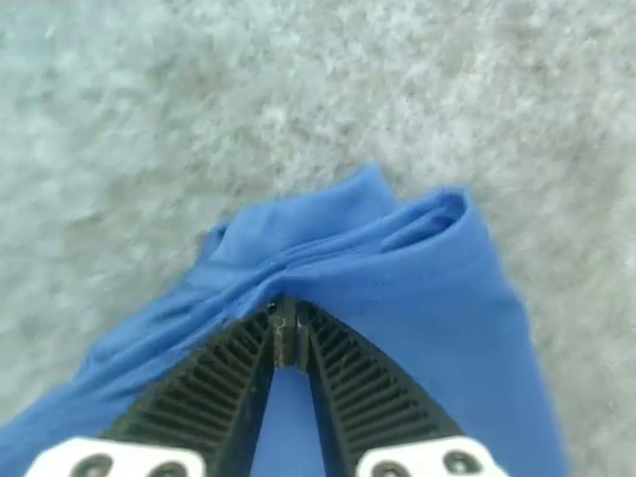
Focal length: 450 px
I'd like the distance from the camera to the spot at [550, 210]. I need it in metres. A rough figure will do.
approximately 0.14 m
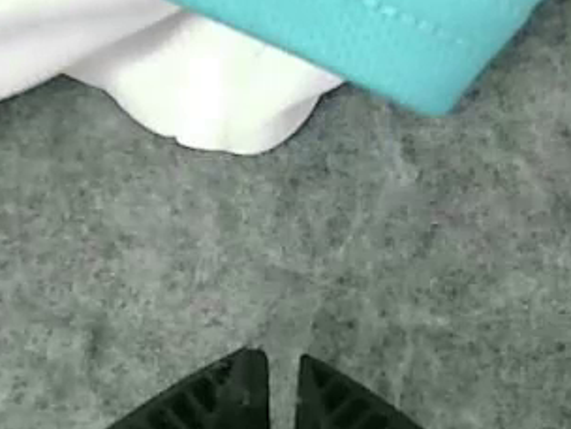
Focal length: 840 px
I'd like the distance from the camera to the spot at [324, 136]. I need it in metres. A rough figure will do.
approximately 0.14 m
